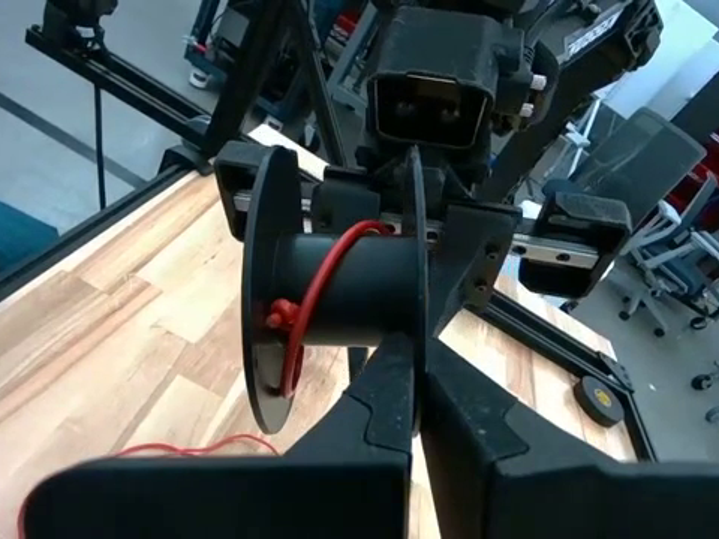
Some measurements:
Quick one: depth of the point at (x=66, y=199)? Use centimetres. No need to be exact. 154cm
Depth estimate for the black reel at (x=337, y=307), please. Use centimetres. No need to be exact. 12cm
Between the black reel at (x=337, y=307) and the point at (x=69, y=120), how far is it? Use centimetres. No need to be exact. 208cm
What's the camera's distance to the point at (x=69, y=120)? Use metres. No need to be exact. 1.81m
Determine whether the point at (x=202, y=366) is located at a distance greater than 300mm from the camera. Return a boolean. true
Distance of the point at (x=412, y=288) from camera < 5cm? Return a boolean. false
